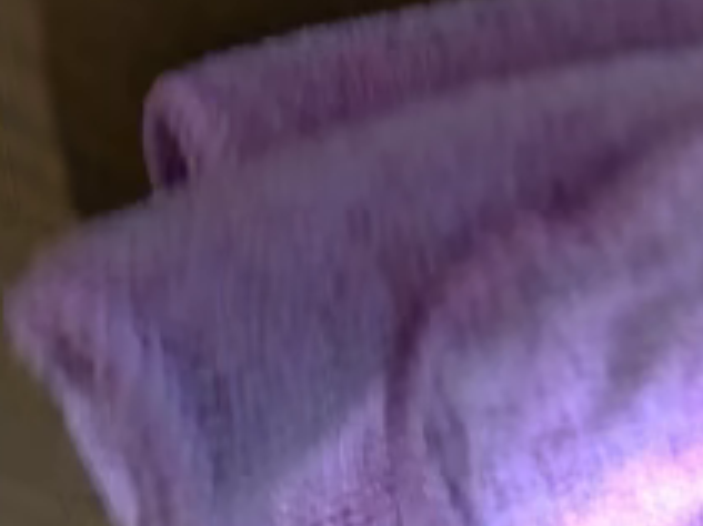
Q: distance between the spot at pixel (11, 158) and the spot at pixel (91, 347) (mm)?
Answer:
roughly 45 mm
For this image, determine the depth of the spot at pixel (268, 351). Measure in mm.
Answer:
It's 86 mm away.
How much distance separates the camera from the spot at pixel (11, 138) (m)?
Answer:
Estimated at 0.114 m.
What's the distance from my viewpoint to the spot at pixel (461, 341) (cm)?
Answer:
The spot at pixel (461, 341) sits about 9.5 cm away.
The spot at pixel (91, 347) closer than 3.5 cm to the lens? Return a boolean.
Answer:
False
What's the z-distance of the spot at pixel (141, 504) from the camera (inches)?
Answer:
3.3 in, roughly.
